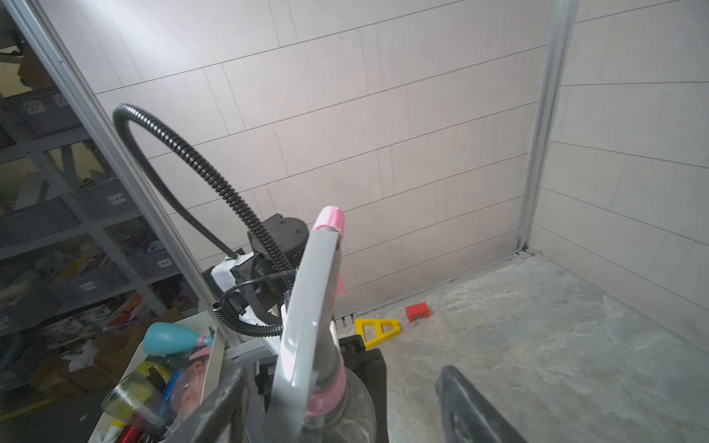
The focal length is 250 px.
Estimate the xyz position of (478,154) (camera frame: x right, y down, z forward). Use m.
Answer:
(0.380, -0.211, 0.697)

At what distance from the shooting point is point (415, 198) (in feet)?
2.366

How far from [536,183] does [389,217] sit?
46.0cm

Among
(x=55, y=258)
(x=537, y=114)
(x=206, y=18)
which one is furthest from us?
(x=55, y=258)

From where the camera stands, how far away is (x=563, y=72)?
23.62 inches

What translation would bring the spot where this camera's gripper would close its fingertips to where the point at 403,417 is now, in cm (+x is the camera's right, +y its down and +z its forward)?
(12.8, 31.2, 43.5)

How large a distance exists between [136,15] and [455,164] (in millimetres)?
749

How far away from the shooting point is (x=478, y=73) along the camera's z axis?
1.973 feet

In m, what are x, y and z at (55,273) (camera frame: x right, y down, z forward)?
(-2.095, 0.254, 1.801)

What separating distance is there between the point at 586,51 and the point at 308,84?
616 mm

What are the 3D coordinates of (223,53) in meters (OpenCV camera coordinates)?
(-0.237, -0.334, 0.489)

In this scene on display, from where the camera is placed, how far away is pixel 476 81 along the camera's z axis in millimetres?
608

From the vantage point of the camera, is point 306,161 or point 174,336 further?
point 174,336

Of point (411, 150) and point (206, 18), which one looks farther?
point (411, 150)

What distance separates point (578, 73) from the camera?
0.572 metres

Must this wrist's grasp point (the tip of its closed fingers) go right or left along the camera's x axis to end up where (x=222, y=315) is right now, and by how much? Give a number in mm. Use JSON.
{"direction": "left", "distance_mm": 106}

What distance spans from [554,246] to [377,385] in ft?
2.766

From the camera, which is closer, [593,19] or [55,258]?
[593,19]

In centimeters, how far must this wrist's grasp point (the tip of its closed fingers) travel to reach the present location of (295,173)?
57.1

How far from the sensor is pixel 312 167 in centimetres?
62.0

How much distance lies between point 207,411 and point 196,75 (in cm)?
60.3

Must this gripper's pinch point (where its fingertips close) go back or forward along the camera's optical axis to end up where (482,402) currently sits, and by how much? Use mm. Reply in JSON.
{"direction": "back", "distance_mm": 22}

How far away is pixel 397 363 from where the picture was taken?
628mm

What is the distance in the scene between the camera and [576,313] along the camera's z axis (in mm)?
619

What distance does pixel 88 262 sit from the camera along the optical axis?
1817 mm

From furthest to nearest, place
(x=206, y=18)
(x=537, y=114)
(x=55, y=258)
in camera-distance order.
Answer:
(x=55, y=258) > (x=537, y=114) > (x=206, y=18)

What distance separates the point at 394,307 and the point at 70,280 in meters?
2.242
